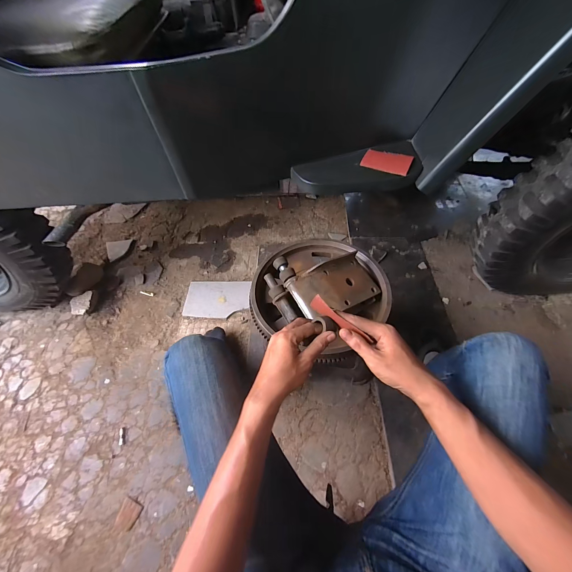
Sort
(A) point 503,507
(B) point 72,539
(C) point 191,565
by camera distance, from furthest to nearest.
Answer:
(B) point 72,539 → (A) point 503,507 → (C) point 191,565

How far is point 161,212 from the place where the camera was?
1.387m

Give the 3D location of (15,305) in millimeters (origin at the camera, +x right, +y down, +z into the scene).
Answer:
(-1043, 76, 1034)

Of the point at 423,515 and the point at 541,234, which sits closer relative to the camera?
the point at 423,515

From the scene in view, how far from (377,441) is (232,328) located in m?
0.571

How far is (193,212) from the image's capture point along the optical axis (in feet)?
4.502

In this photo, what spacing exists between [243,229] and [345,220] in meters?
0.486

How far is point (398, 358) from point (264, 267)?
0.396m

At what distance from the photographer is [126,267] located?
3.905 feet

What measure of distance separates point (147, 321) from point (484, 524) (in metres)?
1.033

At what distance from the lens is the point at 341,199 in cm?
137.4

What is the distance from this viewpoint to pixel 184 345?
40.1 cm

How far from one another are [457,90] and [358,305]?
0.479 meters

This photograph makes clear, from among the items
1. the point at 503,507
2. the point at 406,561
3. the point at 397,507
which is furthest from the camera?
the point at 397,507

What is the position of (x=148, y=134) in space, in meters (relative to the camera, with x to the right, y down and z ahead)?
(-0.251, -0.277, 0.491)

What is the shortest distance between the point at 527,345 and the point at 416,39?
0.625 metres

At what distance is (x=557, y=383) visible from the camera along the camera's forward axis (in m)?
0.815

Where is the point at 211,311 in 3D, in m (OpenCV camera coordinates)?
(-0.276, 0.095, 1.000)

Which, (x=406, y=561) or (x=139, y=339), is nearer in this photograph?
(x=406, y=561)

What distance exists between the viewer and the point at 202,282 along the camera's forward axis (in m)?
1.082

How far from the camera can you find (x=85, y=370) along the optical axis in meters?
0.904

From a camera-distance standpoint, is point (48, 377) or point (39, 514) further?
point (48, 377)

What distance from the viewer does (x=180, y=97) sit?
0.496m
